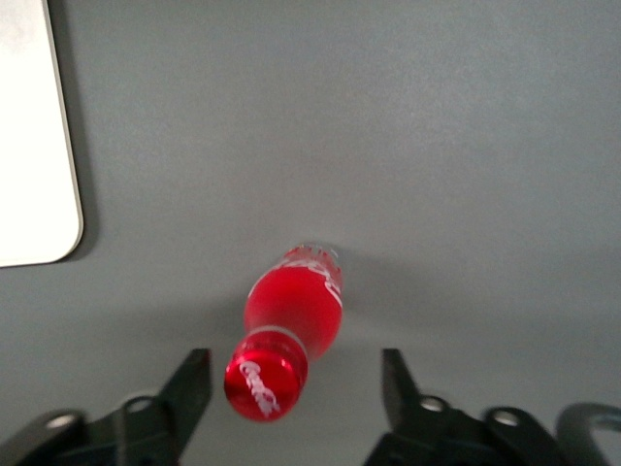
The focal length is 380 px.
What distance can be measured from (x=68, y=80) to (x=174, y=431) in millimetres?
303

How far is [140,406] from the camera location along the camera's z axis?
0.347 feet

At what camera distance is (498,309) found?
0.974ft

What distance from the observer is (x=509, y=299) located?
296mm

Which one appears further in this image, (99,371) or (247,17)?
(99,371)

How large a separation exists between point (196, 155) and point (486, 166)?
0.745ft

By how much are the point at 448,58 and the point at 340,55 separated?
82 mm

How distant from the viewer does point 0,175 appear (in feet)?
1.003

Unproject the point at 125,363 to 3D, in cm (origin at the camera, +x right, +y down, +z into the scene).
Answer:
(-16.2, 11.1, 31.8)

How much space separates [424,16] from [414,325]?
0.239 m

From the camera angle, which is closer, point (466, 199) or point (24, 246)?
point (466, 199)

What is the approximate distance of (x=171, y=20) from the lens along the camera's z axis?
0.289 meters

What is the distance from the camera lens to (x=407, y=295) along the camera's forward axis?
0.299m

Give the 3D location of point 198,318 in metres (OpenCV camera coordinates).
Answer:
(-0.097, 0.071, 0.310)

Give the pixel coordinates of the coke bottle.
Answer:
[291, 321]

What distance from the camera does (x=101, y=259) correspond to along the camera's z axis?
31.0cm

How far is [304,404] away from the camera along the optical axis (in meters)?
0.312

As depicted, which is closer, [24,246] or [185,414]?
[185,414]
